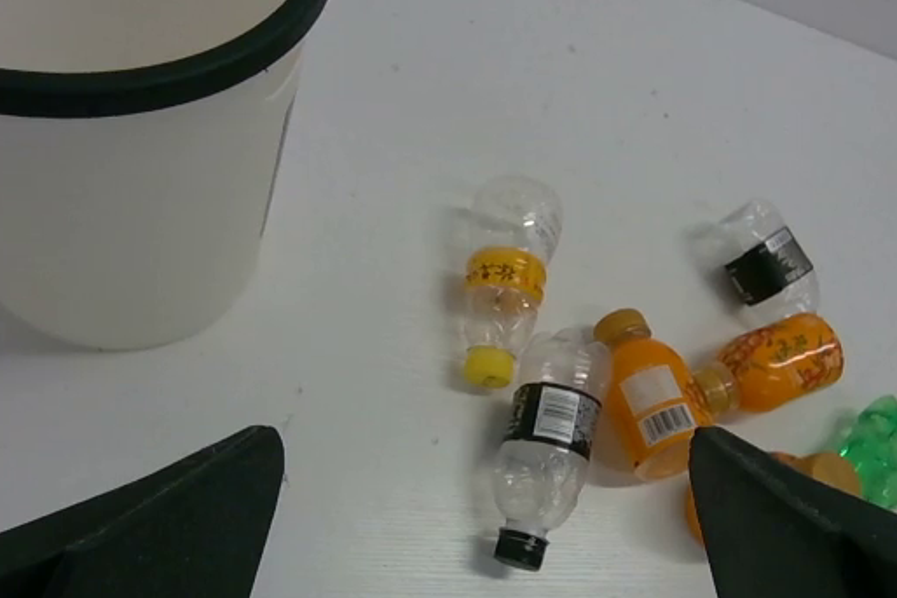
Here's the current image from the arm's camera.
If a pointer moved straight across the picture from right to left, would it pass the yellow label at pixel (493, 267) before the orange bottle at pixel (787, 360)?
No
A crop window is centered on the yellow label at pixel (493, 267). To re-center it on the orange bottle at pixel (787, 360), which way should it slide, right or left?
Right
